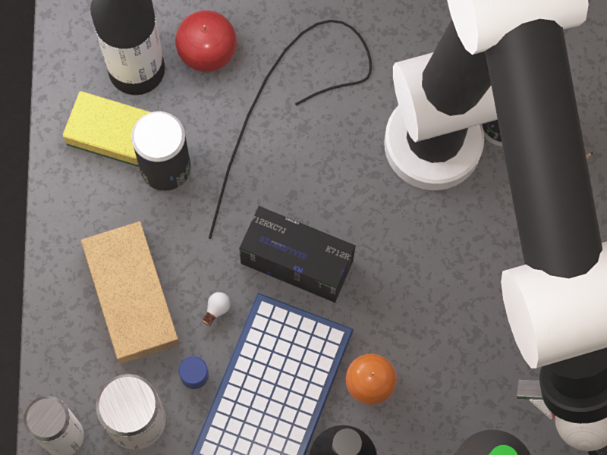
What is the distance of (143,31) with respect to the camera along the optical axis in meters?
1.804

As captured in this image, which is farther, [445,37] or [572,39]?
[572,39]

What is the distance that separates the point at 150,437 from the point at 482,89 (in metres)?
0.580

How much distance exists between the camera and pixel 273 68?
1980 millimetres

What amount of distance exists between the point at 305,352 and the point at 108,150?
1.196 ft

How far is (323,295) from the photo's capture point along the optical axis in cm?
187.7

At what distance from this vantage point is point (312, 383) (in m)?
1.844

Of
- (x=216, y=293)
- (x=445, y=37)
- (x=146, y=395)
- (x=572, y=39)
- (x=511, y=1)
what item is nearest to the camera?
(x=511, y=1)

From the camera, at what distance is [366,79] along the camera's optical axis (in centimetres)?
197.7

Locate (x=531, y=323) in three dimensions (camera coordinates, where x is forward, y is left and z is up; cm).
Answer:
(135.6, -20.9, -8.8)

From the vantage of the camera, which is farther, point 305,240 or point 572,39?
point 572,39

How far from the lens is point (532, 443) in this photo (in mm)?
1839

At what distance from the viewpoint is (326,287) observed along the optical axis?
6.025 feet

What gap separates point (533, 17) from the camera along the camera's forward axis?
4.393 ft

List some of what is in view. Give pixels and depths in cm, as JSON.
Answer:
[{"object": "can", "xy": [53, 426], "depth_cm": 170.4}, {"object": "box", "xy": [297, 254], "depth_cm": 183.3}]

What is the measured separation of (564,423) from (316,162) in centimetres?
56.6

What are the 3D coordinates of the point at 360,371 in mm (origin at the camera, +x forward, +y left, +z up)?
(1807, -70, -176)

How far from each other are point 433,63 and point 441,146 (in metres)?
0.236
